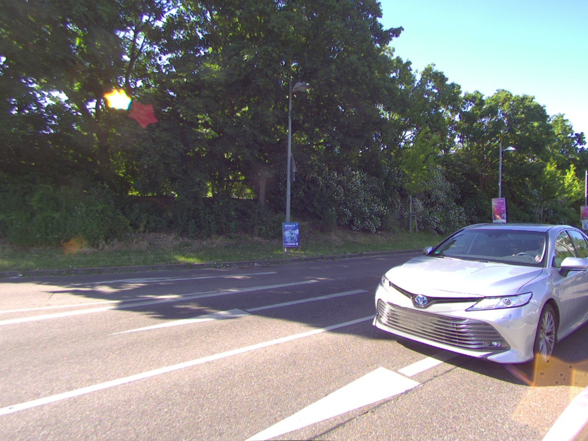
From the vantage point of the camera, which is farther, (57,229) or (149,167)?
(149,167)

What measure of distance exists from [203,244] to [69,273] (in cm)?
494

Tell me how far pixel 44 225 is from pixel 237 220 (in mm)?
6971

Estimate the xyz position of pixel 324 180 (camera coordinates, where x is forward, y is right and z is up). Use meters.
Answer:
(21.85, 1.82, 2.33)

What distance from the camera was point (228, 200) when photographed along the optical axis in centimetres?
1662

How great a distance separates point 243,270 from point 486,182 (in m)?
30.0

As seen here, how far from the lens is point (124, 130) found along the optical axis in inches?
450

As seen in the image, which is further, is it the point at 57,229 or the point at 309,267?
the point at 57,229

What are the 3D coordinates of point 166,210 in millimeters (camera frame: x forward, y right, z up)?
(15481, -5399, 423)

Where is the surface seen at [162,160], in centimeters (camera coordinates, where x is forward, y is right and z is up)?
(1220, -439, 193)

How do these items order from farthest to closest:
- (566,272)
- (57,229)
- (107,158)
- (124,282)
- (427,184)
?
(427,184)
(107,158)
(57,229)
(124,282)
(566,272)

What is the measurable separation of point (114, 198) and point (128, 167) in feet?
16.2

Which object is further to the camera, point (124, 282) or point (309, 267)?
point (309, 267)

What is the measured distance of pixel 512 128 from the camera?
27.1 m

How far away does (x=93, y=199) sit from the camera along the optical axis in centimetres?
1317

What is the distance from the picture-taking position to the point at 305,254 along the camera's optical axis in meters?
13.4

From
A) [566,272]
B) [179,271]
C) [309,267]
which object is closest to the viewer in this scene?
[566,272]

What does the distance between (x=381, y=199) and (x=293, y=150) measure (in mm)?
10046

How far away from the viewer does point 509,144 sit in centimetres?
2705

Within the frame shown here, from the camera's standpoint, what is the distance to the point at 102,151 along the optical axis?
16.9 metres

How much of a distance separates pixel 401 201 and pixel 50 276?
811 inches

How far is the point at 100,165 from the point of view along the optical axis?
16574mm

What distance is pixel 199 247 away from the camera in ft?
44.3
